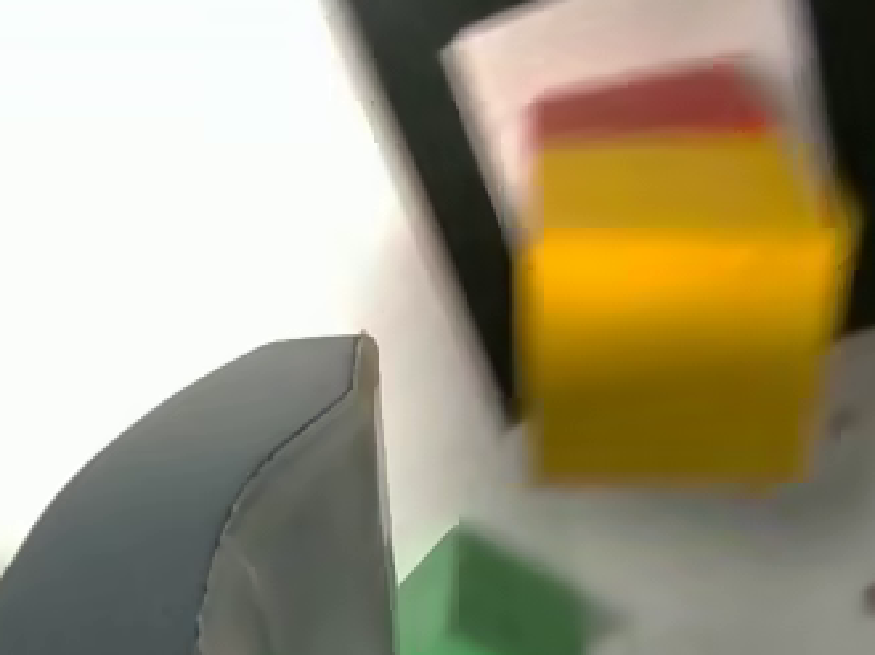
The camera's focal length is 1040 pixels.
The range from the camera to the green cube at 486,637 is 237 millimeters.
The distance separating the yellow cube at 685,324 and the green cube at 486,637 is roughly 116 millimeters.
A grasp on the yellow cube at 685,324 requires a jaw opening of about 42 millimeters.
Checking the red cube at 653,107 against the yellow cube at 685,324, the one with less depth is the yellow cube.
